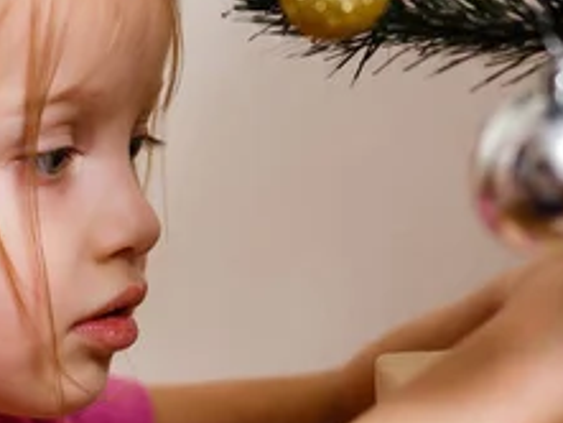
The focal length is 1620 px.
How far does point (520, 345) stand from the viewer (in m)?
0.53

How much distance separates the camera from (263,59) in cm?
97

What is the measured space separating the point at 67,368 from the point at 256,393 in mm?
229

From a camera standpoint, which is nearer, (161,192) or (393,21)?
(393,21)

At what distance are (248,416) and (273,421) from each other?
16mm

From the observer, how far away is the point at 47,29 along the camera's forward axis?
0.67m

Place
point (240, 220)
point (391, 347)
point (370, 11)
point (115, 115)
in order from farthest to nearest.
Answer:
1. point (240, 220)
2. point (391, 347)
3. point (115, 115)
4. point (370, 11)

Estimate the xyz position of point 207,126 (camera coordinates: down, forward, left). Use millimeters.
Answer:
(-51, 976, 45)

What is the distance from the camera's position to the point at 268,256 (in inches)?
39.3

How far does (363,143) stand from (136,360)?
0.64 feet

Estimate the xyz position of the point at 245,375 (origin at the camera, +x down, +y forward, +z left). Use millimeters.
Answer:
(102, 1009, 22)

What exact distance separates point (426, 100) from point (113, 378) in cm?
25

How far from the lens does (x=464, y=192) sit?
0.99 metres

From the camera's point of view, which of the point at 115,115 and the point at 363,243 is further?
the point at 363,243

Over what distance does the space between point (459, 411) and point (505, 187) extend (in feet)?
0.42

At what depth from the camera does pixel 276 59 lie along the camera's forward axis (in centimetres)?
97

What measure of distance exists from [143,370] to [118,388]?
0.34ft

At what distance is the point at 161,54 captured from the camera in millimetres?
719

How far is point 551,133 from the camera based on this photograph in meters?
0.41

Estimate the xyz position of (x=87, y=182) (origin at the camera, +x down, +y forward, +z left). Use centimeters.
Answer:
(-1, 69, 8)

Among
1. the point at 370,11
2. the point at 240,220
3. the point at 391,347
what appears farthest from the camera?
the point at 240,220

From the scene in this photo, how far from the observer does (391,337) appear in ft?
2.77

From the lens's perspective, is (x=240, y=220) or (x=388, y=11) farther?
(x=240, y=220)
